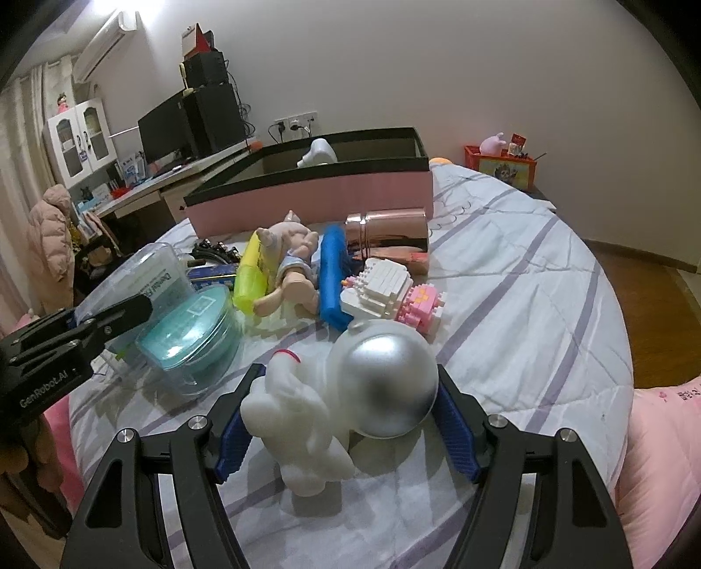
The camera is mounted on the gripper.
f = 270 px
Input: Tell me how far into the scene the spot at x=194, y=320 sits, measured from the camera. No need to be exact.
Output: 14 cm
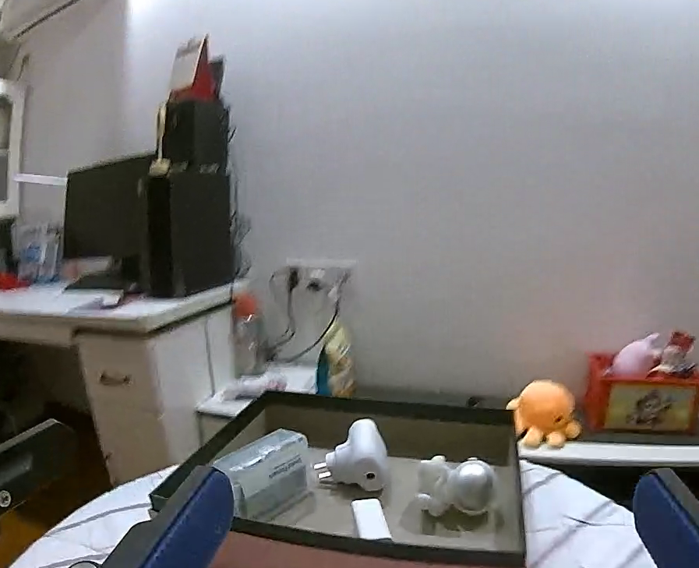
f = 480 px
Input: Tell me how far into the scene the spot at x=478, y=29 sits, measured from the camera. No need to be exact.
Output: 128 cm
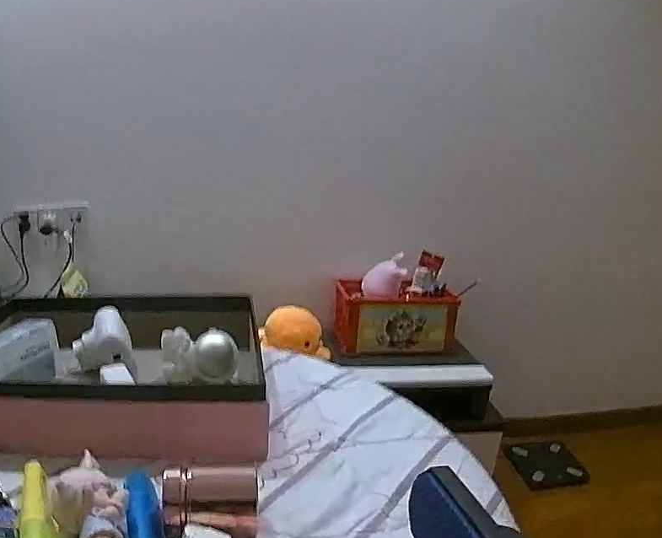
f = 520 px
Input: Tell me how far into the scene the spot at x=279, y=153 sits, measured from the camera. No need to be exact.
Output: 147 cm
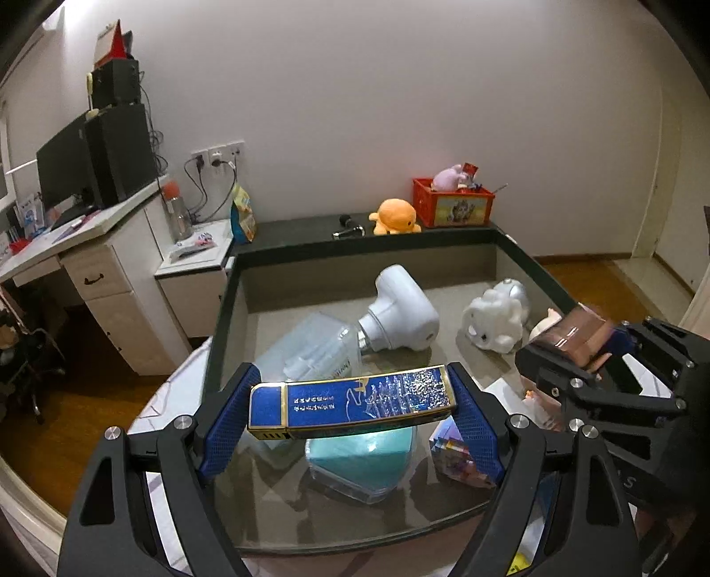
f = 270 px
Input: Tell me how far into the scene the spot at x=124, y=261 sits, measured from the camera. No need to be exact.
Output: 67 cm
